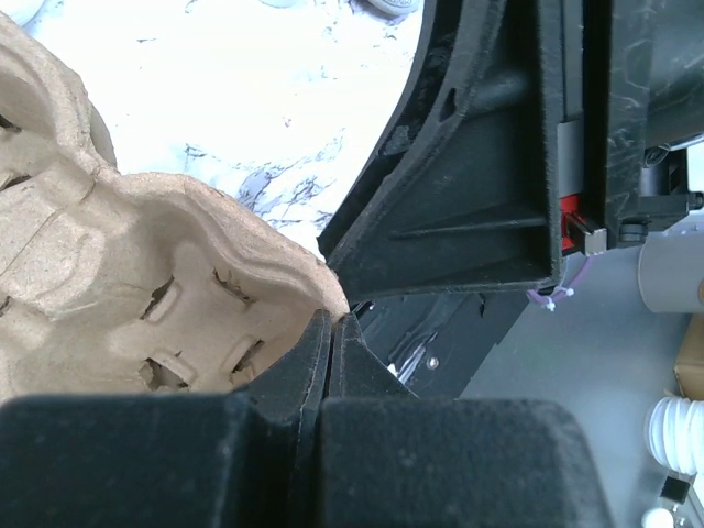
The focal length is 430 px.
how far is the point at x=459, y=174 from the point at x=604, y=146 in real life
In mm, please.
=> about 39 millimeters
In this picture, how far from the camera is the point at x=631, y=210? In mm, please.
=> about 126 millimeters
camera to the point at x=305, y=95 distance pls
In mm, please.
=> about 308 millimeters
